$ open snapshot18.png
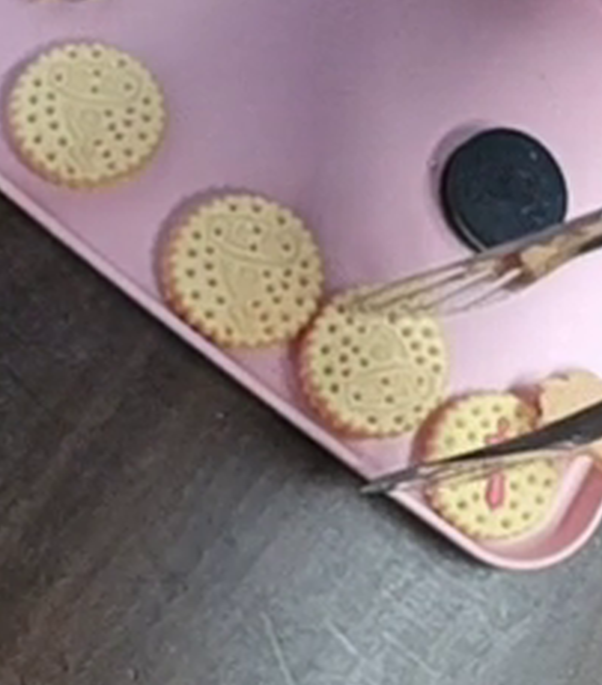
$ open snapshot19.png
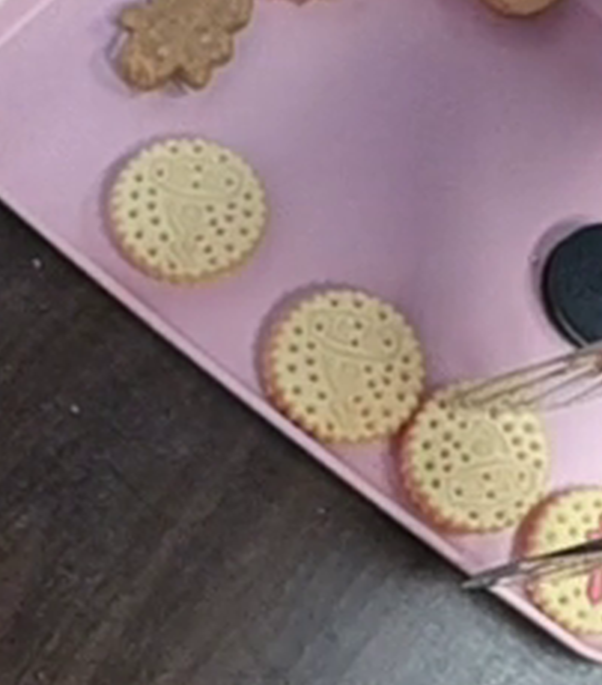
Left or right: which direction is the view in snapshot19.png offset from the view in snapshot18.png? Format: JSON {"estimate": "left"}
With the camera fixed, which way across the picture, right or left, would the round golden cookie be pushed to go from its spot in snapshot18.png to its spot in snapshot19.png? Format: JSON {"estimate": "right"}
